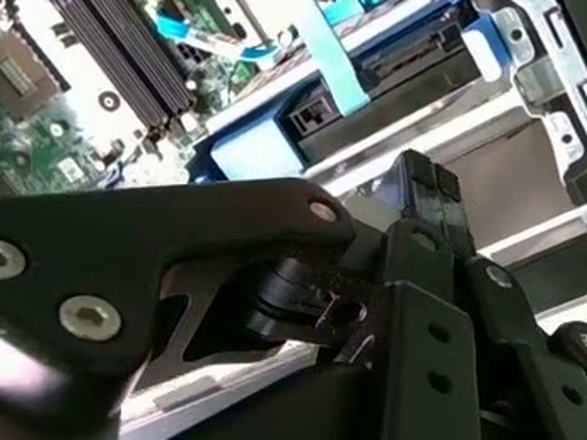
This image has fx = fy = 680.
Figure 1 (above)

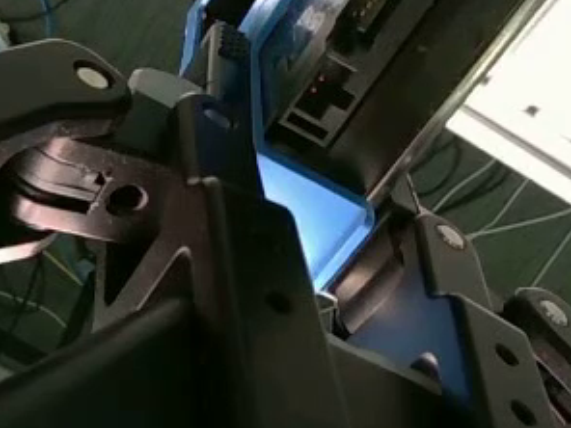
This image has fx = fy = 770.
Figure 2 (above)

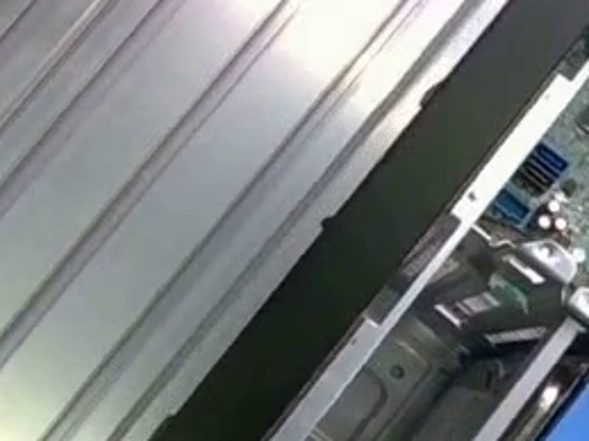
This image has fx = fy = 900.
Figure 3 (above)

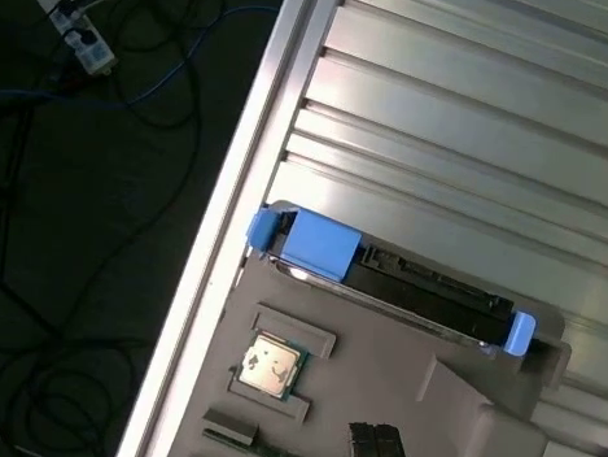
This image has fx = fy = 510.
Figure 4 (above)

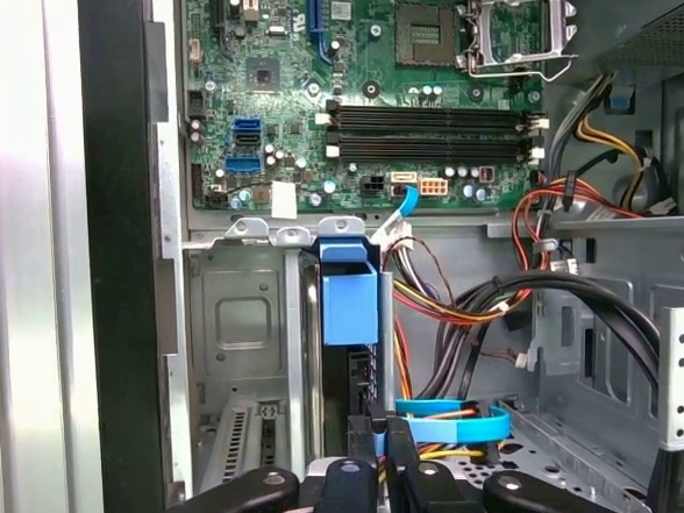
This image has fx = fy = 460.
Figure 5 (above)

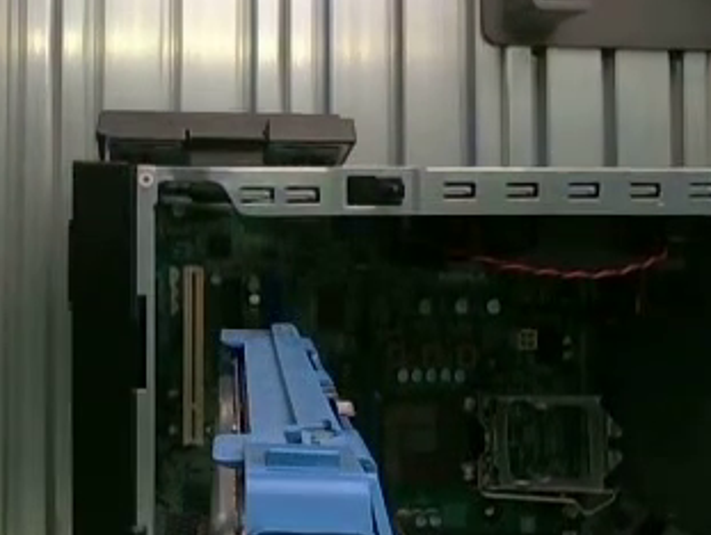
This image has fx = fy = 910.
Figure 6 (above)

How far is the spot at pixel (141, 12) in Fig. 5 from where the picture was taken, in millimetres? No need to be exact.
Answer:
146 mm
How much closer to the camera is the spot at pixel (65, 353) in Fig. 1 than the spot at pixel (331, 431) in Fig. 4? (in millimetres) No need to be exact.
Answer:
271 mm
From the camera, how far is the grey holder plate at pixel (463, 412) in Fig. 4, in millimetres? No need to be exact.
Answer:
232 mm
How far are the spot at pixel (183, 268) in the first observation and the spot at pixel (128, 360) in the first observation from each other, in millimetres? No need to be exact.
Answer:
22 mm
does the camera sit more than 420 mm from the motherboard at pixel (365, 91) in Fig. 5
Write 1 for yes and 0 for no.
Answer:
0
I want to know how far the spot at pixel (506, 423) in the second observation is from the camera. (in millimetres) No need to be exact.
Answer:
92 mm
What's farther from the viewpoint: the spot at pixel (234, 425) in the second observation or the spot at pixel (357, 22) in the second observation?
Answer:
the spot at pixel (357, 22) in the second observation
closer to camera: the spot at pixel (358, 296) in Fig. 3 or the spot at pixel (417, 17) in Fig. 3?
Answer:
the spot at pixel (358, 296) in Fig. 3
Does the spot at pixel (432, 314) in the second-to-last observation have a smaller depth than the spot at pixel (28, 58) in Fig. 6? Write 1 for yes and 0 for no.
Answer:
1
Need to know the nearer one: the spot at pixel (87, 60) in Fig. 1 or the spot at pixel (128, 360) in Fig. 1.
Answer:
the spot at pixel (128, 360) in Fig. 1
